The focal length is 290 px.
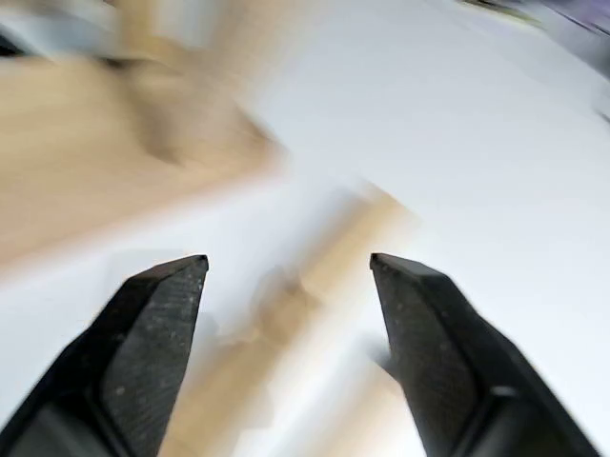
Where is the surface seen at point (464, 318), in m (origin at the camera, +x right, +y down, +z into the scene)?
(0.034, 0.015, 0.060)

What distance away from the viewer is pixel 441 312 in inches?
2.41

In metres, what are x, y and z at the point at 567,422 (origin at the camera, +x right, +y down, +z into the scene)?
(0.048, 0.032, 0.051)

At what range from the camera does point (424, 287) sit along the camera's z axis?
0.068 metres

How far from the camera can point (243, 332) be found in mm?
119

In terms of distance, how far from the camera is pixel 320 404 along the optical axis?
0.365 feet

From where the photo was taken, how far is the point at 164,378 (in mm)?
71

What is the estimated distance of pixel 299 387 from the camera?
0.113m

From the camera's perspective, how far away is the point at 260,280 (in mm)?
133

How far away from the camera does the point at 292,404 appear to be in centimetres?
11.0

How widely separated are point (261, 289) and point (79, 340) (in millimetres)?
78

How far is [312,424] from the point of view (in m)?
0.107

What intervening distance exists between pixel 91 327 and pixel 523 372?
0.086 metres

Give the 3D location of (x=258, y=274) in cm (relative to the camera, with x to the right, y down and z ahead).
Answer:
(-1.9, 1.4, 13.4)
